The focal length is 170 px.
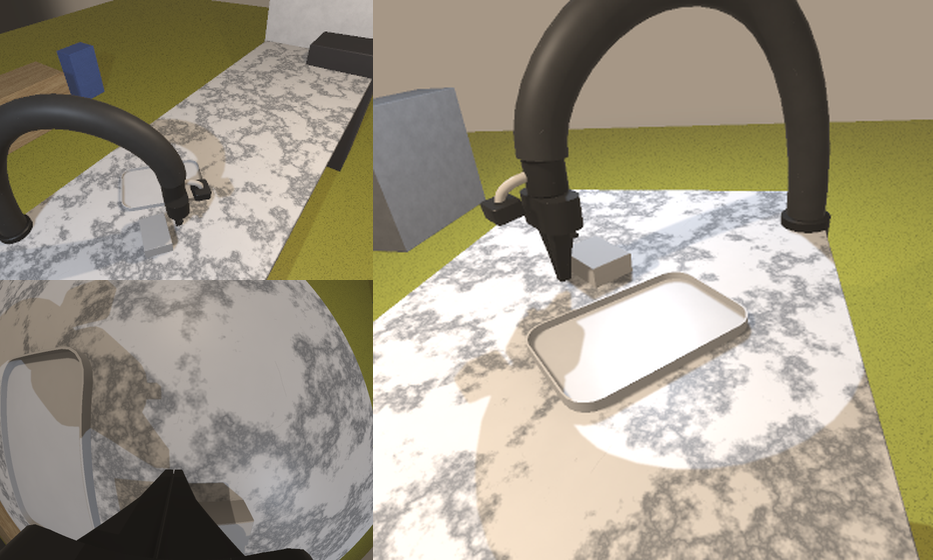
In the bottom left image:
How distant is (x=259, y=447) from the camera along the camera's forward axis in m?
0.138

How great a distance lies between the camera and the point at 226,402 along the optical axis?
0.134 m

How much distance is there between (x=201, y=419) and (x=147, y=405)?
0.046 meters

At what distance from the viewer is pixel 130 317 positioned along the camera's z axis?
0.416 ft

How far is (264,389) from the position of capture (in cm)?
13.2

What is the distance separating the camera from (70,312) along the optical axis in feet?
0.412

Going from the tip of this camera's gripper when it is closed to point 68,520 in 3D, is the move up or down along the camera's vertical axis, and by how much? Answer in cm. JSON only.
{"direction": "down", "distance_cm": 8.7}

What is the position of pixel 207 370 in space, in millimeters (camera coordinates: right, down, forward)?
(17, -41, 131)

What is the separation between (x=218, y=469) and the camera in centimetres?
14.1

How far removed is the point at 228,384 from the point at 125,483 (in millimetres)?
131

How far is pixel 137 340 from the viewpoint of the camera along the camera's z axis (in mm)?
129

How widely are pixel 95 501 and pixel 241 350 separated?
0.686 ft

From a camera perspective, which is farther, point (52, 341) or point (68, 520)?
point (68, 520)

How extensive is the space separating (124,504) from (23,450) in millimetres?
160

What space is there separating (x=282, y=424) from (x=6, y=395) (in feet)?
1.141

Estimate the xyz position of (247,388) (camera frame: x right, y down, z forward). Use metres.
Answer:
(0.052, -0.027, 0.132)

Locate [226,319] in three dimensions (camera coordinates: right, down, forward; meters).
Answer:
(0.036, -0.089, 0.125)

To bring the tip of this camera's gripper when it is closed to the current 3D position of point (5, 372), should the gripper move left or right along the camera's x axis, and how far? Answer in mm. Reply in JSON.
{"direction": "left", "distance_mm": 240}

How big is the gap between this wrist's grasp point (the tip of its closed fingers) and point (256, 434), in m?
0.080

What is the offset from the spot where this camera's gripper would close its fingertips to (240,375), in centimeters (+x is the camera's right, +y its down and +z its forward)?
(5.5, -8.4, 0.6)

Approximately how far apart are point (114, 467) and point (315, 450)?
0.207 m

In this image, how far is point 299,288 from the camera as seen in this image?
116 mm

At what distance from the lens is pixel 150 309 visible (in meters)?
0.126
